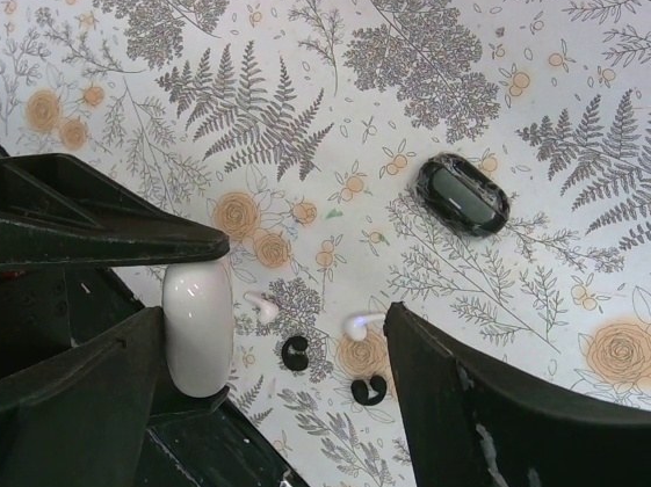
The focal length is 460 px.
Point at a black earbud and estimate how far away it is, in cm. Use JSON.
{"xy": [361, 393], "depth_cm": 34.0}
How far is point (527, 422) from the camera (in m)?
0.066
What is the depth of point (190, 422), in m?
0.392
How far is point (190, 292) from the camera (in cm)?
14.4
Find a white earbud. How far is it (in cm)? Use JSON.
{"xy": [268, 309], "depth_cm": 35.4}
